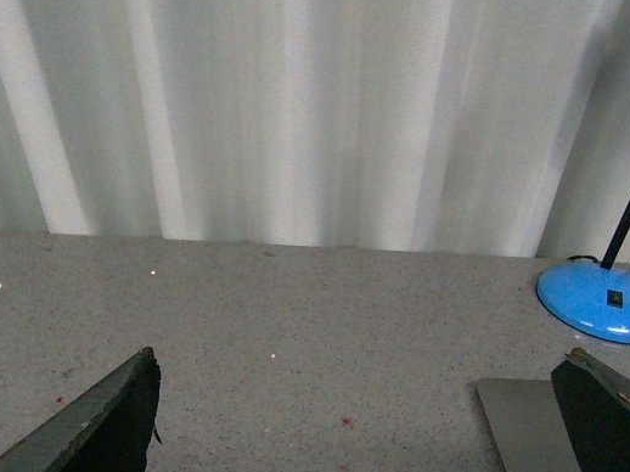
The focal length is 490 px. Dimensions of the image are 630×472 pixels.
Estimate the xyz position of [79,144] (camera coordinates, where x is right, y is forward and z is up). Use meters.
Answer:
(-0.286, 0.593, 0.111)

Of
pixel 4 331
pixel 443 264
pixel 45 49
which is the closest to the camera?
pixel 4 331

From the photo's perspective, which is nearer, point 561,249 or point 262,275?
point 262,275

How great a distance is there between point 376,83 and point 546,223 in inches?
11.89

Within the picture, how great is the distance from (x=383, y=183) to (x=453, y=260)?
140 millimetres

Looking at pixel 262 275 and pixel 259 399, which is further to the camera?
pixel 262 275

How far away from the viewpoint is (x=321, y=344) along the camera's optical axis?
1.567 ft

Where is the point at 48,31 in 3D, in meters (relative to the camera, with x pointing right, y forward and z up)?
(-0.286, 0.528, 0.219)

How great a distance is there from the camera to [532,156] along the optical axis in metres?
0.589

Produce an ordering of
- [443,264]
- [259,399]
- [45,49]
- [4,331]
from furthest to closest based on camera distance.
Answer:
[443,264] > [45,49] > [4,331] > [259,399]

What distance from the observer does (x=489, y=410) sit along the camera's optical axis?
1.336 feet

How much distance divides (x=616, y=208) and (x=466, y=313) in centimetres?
25.7

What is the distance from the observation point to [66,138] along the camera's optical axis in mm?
579

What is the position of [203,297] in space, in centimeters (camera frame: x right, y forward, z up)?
(-12.4, 53.7, -6.9)

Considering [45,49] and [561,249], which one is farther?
[561,249]

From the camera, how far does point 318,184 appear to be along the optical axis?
1.999 ft

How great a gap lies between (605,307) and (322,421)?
344mm

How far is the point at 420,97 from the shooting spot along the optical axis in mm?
546

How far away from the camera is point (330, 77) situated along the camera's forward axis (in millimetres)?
552

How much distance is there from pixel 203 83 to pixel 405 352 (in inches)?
14.64

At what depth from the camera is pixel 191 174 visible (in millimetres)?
606

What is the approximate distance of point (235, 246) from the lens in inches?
25.29

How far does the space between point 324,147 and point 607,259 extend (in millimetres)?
360
